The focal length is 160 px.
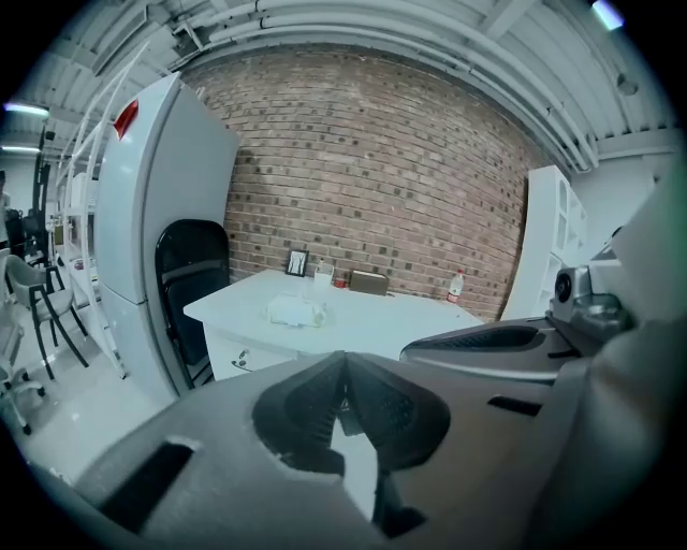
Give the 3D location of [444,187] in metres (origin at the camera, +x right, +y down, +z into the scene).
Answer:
(0.624, -0.521, 0.831)

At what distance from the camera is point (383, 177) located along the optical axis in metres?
0.825

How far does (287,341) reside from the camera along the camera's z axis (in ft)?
1.199

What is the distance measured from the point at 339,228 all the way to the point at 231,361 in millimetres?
788

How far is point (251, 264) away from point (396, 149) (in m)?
1.112

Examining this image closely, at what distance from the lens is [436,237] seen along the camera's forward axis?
35.31 inches

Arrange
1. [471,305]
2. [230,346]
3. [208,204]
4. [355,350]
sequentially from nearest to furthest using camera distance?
1. [355,350]
2. [230,346]
3. [208,204]
4. [471,305]

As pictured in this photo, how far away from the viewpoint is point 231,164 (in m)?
0.701

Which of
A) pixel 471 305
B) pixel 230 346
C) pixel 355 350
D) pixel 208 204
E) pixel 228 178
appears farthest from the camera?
pixel 471 305

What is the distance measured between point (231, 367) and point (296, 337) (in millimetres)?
310

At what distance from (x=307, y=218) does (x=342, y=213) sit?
0.201 m

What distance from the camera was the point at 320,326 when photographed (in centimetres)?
44.9

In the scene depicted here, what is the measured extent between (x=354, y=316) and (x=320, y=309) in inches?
6.63

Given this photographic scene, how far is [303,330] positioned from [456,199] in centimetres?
111.3

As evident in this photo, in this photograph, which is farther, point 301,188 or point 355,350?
point 301,188

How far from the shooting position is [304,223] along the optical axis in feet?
2.882

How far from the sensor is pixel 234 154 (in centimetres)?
69.3

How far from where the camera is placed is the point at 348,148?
78.8 cm

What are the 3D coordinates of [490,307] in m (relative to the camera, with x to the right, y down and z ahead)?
(1.159, 0.281, 1.005)

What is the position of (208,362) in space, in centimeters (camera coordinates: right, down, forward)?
(-71.9, 48.4, 65.1)

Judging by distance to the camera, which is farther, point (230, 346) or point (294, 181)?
point (294, 181)

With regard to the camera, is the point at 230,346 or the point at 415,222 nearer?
the point at 230,346

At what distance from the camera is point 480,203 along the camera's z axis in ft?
2.776
